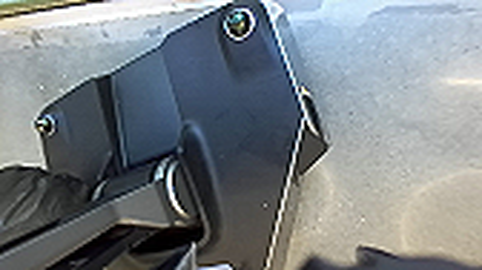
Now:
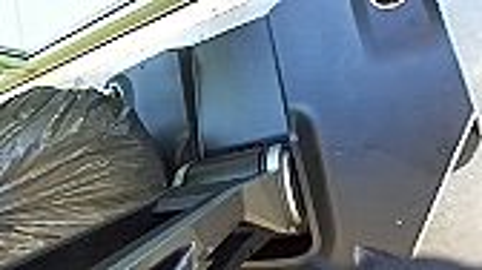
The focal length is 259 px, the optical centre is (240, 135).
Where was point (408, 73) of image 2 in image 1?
[261, 90]
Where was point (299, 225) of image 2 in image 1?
[186, 219]
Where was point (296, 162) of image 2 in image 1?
[184, 168]
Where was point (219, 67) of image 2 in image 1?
[133, 92]
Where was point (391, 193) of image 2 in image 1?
[257, 184]
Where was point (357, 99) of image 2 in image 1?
[228, 113]
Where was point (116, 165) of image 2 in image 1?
[29, 192]
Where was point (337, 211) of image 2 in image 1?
[221, 203]
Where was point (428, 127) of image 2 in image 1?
[277, 131]
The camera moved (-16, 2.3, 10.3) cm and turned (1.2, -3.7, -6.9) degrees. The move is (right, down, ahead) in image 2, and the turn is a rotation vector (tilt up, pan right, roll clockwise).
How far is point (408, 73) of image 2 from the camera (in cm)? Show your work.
Match in image 1: (261, 90)
Lens distortion: small
Without the rotation = (261, 90) rotated by (-1.2, 3.7, 6.9) degrees = (283, 99)
Disparity in x = 283 − 408 = -125 px
Pixels from centre = 283 − 240 = 43 px
Depth = (focal length × move right − pixels from centre × move ahead) ÷ disparity = (259 × (-16) − 43 × 10.3) ÷ (-125) = (-4144 − 442.9) ÷ (-125) = -4586.9 ÷ (-125) = 36.7 cm
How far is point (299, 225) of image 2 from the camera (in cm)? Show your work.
Match in image 1: (186, 219)
Lens distortion: small
Without the rotation = (186, 219) rotated by (-1.2, 3.7, 6.9) degrees = (193, 218)
Disparity in x = 193 − 299 = -106 px
Pixels from centre = 193 − 240 = -47 px
Depth = (focal length × move right − pixels from centre × move ahead) ÷ disparity = (259 × (-16) − (-47) × 10.3) ÷ (-106) = (-4144 − (-484.1)) ÷ (-106) = -3659.9 ÷ (-106) = 34.5 cm
